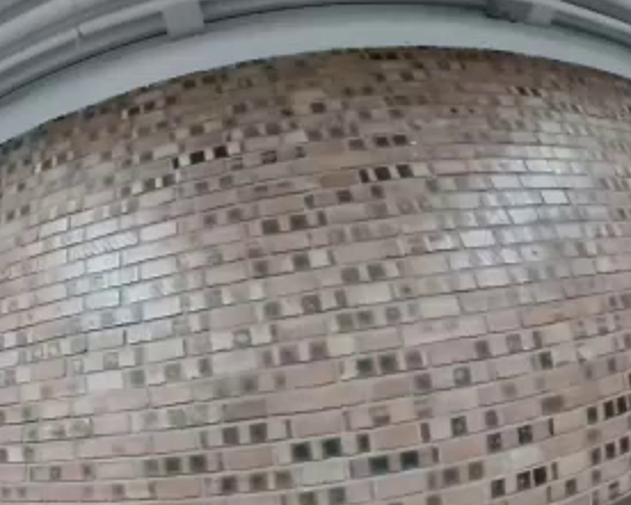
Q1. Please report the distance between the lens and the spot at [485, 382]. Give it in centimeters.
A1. 87.5 cm

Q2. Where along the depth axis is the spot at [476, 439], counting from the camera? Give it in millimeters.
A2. 809 mm

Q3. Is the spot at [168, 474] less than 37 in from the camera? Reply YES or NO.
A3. YES

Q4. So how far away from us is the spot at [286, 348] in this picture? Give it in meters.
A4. 0.851 m

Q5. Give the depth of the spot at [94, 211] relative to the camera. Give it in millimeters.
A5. 977 mm

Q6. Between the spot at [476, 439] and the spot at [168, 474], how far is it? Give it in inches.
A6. 31.7 in

